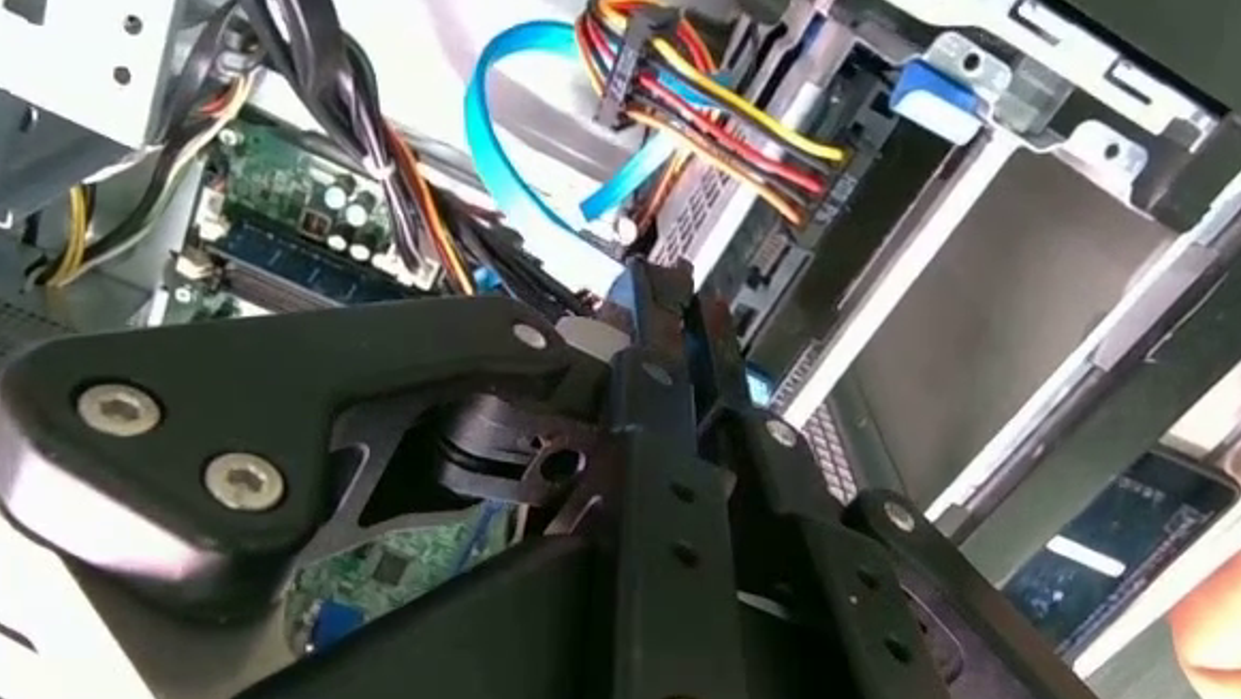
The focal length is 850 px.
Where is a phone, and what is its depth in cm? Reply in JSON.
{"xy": [1148, 518], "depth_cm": 40.7}
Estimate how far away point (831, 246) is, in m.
0.185
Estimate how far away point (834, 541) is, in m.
0.098
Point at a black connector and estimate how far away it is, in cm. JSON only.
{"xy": [648, 22], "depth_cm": 16.2}
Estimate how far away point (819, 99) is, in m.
0.174
